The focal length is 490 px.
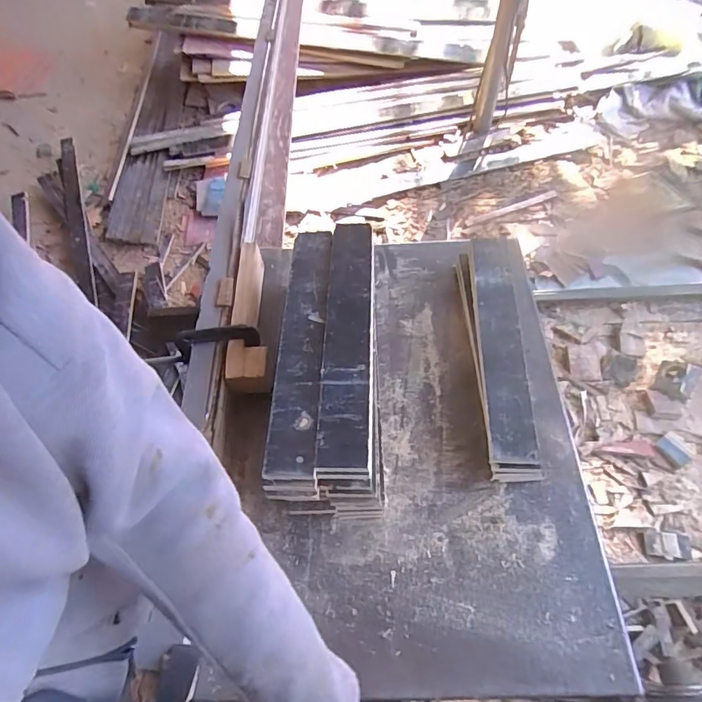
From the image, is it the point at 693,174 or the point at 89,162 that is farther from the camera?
the point at 89,162

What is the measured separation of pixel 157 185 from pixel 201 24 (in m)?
0.835

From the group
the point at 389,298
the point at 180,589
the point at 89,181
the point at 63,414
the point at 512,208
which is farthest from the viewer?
the point at 89,181

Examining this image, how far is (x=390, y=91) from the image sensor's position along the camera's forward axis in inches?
90.89

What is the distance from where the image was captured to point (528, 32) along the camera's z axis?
2192mm

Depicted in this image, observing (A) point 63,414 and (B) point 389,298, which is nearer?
(A) point 63,414

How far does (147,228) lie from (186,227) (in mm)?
202

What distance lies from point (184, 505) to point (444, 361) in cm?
53.8

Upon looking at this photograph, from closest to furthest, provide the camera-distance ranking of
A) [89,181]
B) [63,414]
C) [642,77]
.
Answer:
1. [63,414]
2. [642,77]
3. [89,181]

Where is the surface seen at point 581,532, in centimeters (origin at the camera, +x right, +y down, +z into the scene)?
(30.2, 23.8, 63.8)

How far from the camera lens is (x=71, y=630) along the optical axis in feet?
1.279

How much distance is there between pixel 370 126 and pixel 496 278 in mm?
1734

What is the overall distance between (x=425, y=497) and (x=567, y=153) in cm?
200.8

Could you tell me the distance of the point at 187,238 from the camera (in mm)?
2083

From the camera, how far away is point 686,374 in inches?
32.74

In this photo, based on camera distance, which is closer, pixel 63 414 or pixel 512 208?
pixel 63 414

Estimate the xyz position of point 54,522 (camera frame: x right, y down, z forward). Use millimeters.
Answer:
(-162, 94, 265)

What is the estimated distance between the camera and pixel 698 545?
69.1 centimetres

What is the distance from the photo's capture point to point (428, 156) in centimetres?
218.5

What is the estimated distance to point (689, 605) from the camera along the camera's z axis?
3.355ft

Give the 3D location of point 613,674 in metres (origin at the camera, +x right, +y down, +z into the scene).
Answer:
(0.299, 0.369, 0.555)

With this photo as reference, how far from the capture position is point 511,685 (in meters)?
0.556

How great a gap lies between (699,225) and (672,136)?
58.8 centimetres
